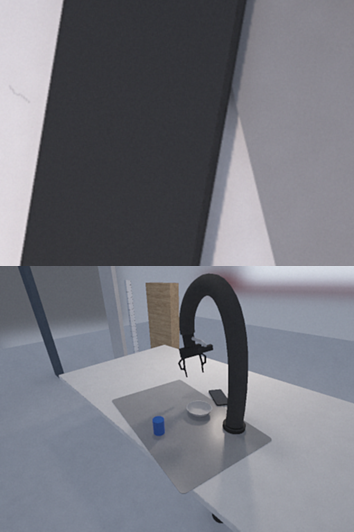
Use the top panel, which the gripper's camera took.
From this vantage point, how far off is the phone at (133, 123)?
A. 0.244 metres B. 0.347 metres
A. 0.244 metres
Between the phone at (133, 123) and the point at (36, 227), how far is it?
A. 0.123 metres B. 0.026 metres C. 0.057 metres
C. 0.057 metres
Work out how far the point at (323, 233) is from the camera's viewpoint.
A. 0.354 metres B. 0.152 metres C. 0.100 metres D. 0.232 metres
D. 0.232 metres
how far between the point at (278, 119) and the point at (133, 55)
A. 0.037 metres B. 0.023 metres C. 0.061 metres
C. 0.061 metres
